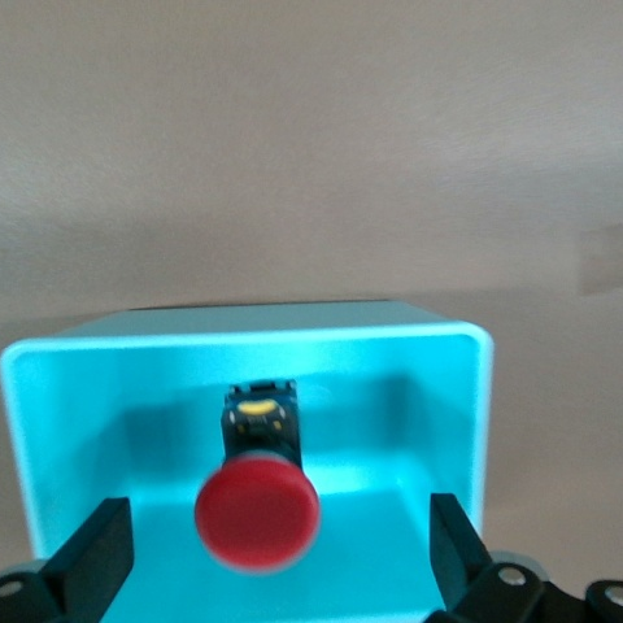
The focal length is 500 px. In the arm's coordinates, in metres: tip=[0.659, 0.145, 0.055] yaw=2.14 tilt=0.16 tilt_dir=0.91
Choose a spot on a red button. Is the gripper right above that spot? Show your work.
Red button: at (257, 506)
Going straight down, the gripper lands at: (283, 507)
Gap right in the image ≈ -0.008 m
Gap up in the image ≈ 0.008 m
Image right, in the arm's axes = (cos(yaw), sin(yaw)) = (cos(2.14), sin(2.14)) = (-0.539, 0.842)
Image up, in the arm's axes = (-sin(yaw), cos(yaw)) = (-0.842, -0.539)
Move = gap right * image right + gap up * image up = -0.008 * (-0.539, 0.842) + 0.008 * (-0.842, -0.539) = (-0.002, -0.011) m
New position = tip + move = (0.659, 0.145) + (-0.002, -0.011) = (0.657, 0.134) m
Length of the move = sqrt((-0.002)^2 + (-0.011)^2) = 0.011 m
Lined up (within 0.02 m)? 0.011 < 0.02, so yes
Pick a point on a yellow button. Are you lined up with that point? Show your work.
Yellow button: at (252, 408)
Going straight down, the gripper lands at: (283, 507)
Gap right in the image ≈ -0.010 m
Gap up in the image ≈ 0.028 m
Image right, in the arm's axes = (cos(yaw), sin(yaw)) = (cos(2.14), sin(2.14)) = (-0.539, 0.842)
Image up, in the arm's axes = (-sin(yaw), cos(yaw)) = (-0.842, -0.539)
Move = gap right * image right + gap up * image up = -0.010 * (-0.539, 0.842) + 0.028 * (-0.842, -0.539) = (-0.018, -0.024) m
New position = tip + move = (0.659, 0.145) + (-0.018, -0.024) = (0.641, 0.121) m
Length of the move = sqrt((-0.018)^2 + (-0.024)^2) = 0.030 m
Lined up (within 0.02 m)? 0.030 >= 0.02, so no
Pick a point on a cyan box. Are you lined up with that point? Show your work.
Cyan box: at (113, 399)
Going straight down, the gripper lands at: (283, 507)
Gap right in the image ≈ -0.072 m
Gap up in the image ≈ 0.016 m
Image right, in the arm's axes = (cos(yaw), sin(yaw)) = (cos(2.14), sin(2.14)) = (-0.539, 0.842)
Image up, in the arm's axes = (-sin(yaw), cos(yaw)) = (-0.842, -0.539)
Move = gap right * image right + gap up * image up = -0.072 * (-0.539, 0.842) + 0.016 * (-0.842, -0.539) = (0.025, -0.069) m
New position = tip + move = (0.659, 0.145) + (0.025, -0.069) = (0.684, 0.076) m
Length of the move = sqrt(0.025^2 + (-0.069)^2) = 0.073 m
Lined up (within 0.02 m)? 0.073 >= 0.02, so no
